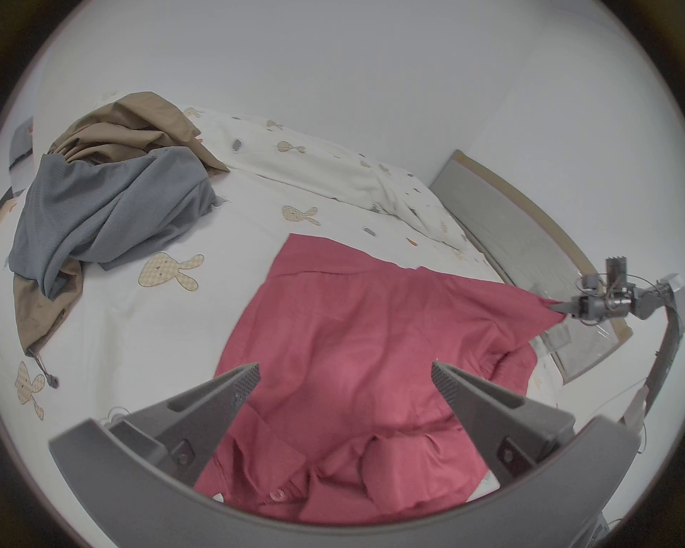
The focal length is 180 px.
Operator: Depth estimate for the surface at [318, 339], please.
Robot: It's 17.0 centimetres away.
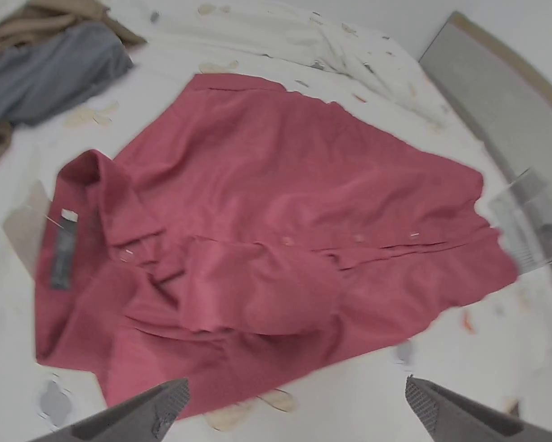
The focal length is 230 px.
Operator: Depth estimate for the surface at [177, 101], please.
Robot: It's 27.2 centimetres away.
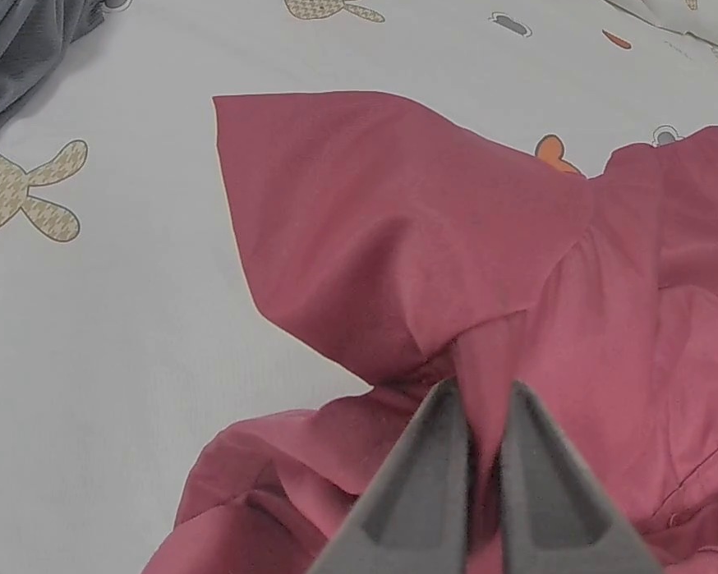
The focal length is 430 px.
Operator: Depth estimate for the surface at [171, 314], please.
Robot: It's 18.1 centimetres away.
